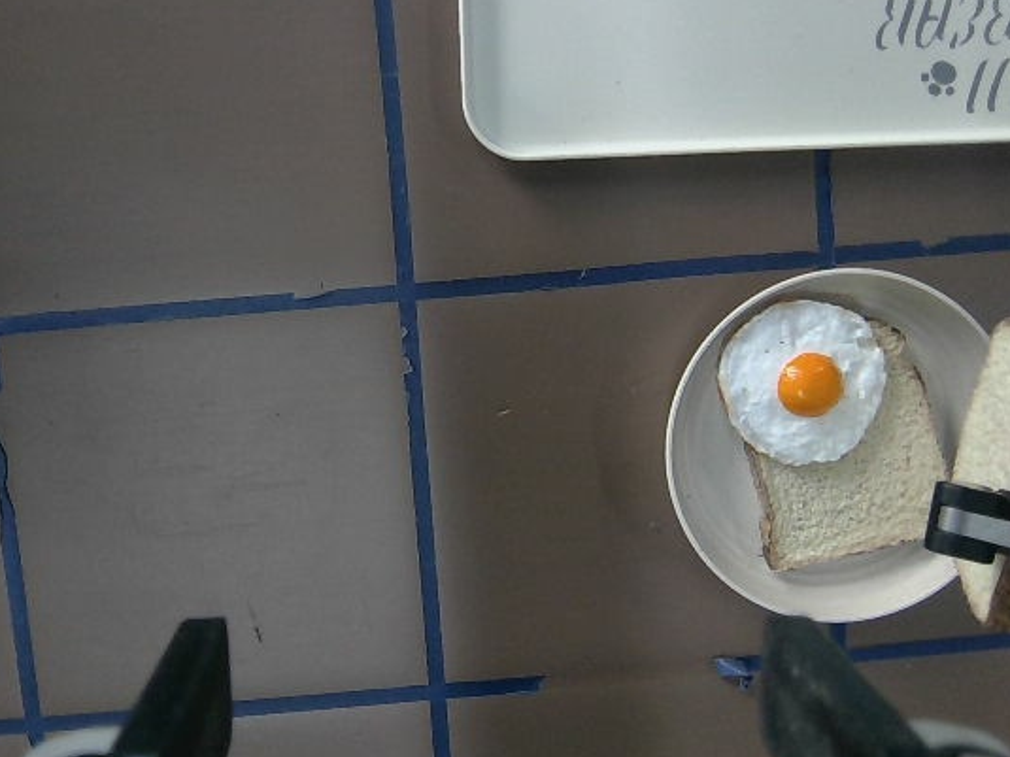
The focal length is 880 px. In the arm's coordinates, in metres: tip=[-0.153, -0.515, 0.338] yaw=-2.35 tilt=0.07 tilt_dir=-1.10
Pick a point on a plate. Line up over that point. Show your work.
Plate: pixel (865, 586)
Where the gripper would land: (434, 397)
Gap right in the picture ~ 0.243 m
Gap up in the picture ~ -0.112 m
Picture right, in the arm's axes = (cos(yaw), sin(yaw)) = (cos(-2.35), sin(-2.35)) = (-0.703, -0.711)
Picture up, in the arm's axes = (-sin(yaw), cos(yaw)) = (0.711, -0.703)
Move = gap right * picture right + gap up * picture up = 0.243 * (-0.703, -0.711) + (-0.112) * (0.711, -0.703) = (-0.250, -0.094) m
Goal = tip + move = (-0.153, -0.515) + (-0.250, -0.094) = (-0.403, -0.609) m
Length of the move = sqrt((-0.250)**2 + (-0.094)**2) = 0.267 m
Lined up to begin with (within 0.02 m)? 0.267 >= 0.02, so no
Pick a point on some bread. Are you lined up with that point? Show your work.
Bread: pixel (865, 501)
Where the gripper would land: (434, 397)
Gap right in the picture ~ 0.239 m
Gap up in the picture ~ -0.062 m
Picture right, in the arm's axes = (cos(yaw), sin(yaw)) = (cos(-2.35), sin(-2.35)) = (-0.703, -0.711)
Picture up, in the arm's axes = (-sin(yaw), cos(yaw)) = (0.711, -0.703)
Move = gap right * picture right + gap up * picture up = 0.239 * (-0.703, -0.711) + (-0.062) * (0.711, -0.703) = (-0.212, -0.126) m
Goal = tip + move = (-0.153, -0.515) + (-0.212, -0.126) = (-0.365, -0.641) m
Length of the move = sqrt((-0.212)**2 + (-0.126)**2) = 0.247 m
Lined up (within 0.02 m)? 0.247 >= 0.02, so no
